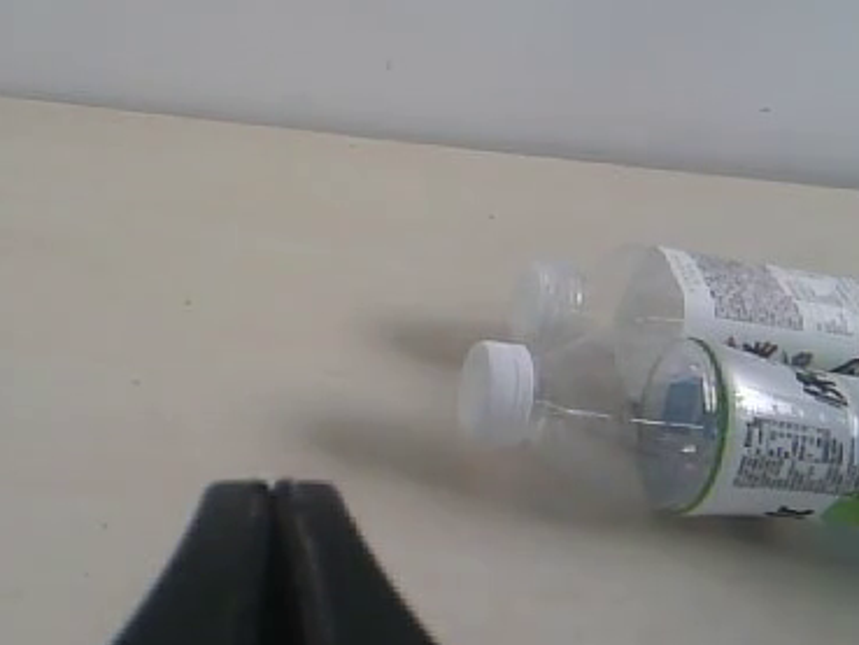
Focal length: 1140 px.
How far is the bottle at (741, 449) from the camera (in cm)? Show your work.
Actual span ≈ 6.1 cm
Edge pixels: (732, 513), (756, 356)
Span in the image = √((756 − 732)² + (513 − 356)²) = 159 px
Distance from the camera = focal length × actual span ÷ span in the image = 1140 × 6.1 ÷ 159 = 43.7 cm
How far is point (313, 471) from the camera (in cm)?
44.2
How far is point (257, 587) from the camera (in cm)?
9.3
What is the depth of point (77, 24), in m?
0.608
